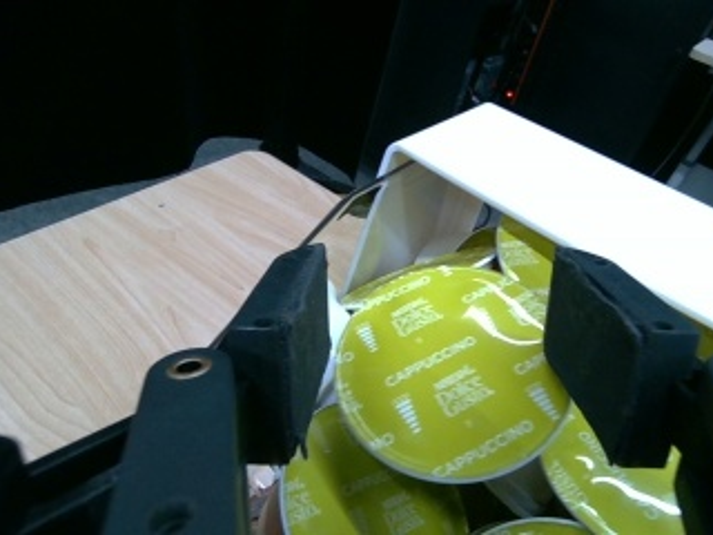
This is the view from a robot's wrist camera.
Camera-to-yellow-green capsule at (440,386) range? Answer unknown if you can't see it.

Approximately 92 mm.

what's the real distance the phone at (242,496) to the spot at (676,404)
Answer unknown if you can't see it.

unknown

